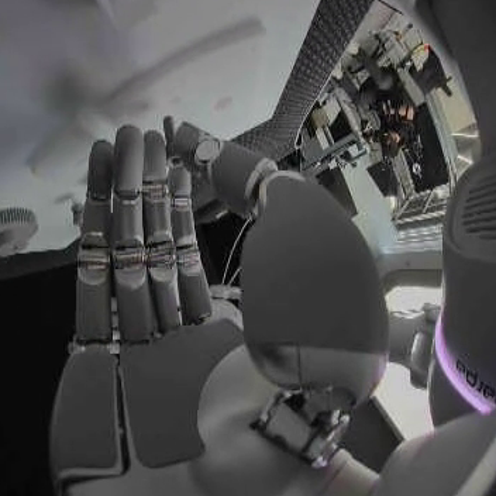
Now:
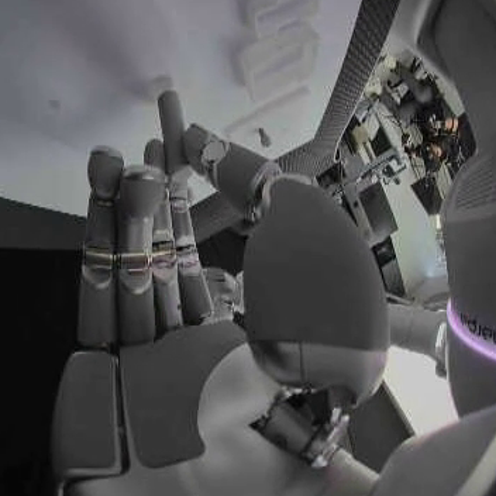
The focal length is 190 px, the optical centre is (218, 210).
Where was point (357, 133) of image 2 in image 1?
[315, 116]
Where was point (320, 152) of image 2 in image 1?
[280, 137]
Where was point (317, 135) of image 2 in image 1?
[276, 117]
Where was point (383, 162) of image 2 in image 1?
[343, 147]
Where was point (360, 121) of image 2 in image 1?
[320, 105]
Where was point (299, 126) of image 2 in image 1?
[249, 101]
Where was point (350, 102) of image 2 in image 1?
[323, 72]
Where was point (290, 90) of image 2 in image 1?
[229, 30]
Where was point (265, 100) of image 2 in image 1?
[175, 47]
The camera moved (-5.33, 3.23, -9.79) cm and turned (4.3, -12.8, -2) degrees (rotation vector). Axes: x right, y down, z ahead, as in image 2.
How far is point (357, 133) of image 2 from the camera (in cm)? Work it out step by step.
In image 1: (315, 116)
Lens distortion: too large to triangulate
Depth by eye ≈ 109.7 cm
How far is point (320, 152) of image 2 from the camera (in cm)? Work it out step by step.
In image 1: (280, 137)
Lens distortion: too large to triangulate
Depth by eye ≈ 44.5 cm
